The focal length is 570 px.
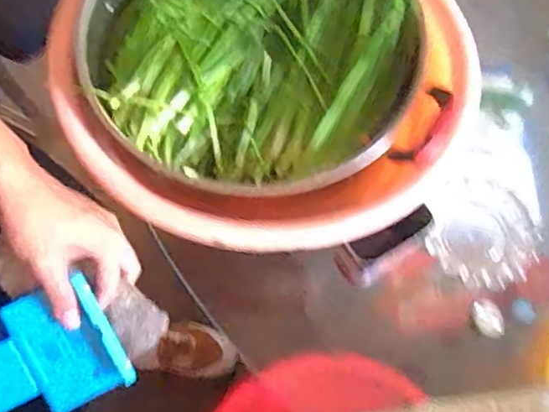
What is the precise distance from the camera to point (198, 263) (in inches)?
29.34

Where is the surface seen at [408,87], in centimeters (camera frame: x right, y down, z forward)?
(13.5, -11.9, 55.7)

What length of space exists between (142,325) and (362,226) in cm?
20.7

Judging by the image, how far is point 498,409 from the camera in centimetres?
58.0

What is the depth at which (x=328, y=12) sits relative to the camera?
0.602 m

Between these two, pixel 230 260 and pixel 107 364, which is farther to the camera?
pixel 230 260

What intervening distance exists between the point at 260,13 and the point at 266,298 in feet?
1.153

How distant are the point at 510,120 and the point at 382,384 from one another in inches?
18.33

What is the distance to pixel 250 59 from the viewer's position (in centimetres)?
59.6

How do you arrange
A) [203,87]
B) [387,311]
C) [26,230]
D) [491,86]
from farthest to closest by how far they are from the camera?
[491,86], [387,311], [203,87], [26,230]

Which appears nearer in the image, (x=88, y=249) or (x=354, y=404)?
(x=88, y=249)

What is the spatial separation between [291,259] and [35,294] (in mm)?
345

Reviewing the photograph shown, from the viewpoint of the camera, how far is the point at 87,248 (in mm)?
461

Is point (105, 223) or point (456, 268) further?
point (456, 268)

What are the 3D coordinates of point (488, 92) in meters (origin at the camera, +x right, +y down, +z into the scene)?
(0.343, -0.181, 0.878)

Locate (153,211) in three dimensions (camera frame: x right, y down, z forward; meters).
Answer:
(-0.106, 0.005, 0.515)

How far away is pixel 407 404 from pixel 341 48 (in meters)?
0.377

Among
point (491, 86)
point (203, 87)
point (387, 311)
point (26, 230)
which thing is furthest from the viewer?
point (491, 86)

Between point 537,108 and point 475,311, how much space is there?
713mm

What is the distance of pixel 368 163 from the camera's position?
1.714 feet

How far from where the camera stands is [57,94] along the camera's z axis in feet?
1.766

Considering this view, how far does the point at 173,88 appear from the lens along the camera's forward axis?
576mm

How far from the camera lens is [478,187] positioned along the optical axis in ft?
2.155
